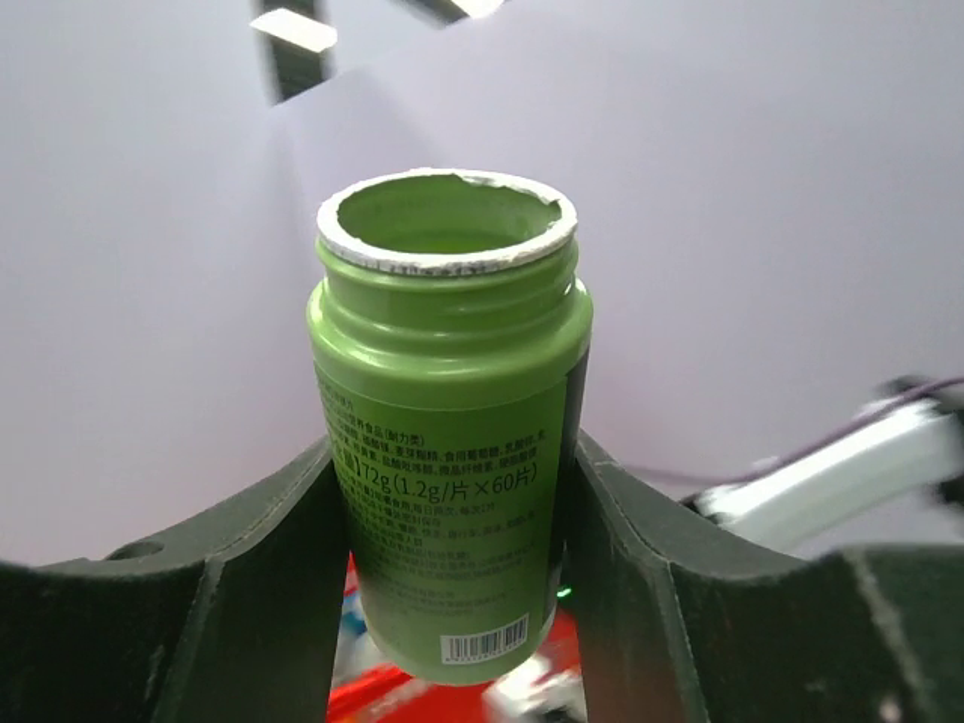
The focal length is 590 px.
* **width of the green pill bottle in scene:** 0.044 m.
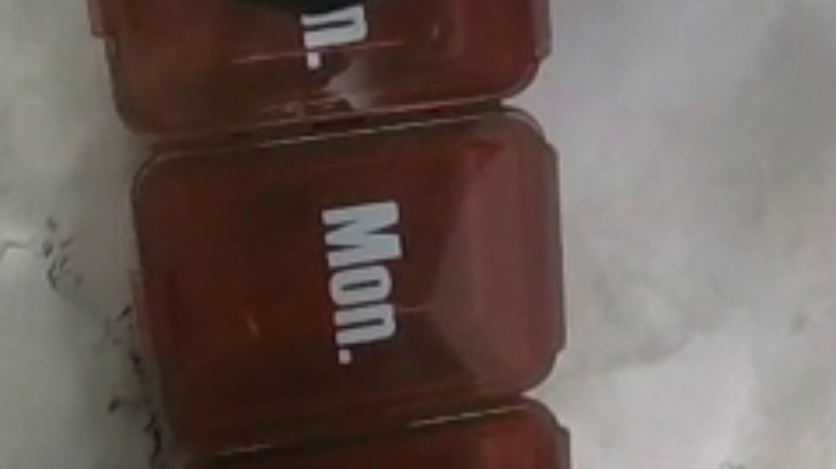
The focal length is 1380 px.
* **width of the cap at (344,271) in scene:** 0.026 m.
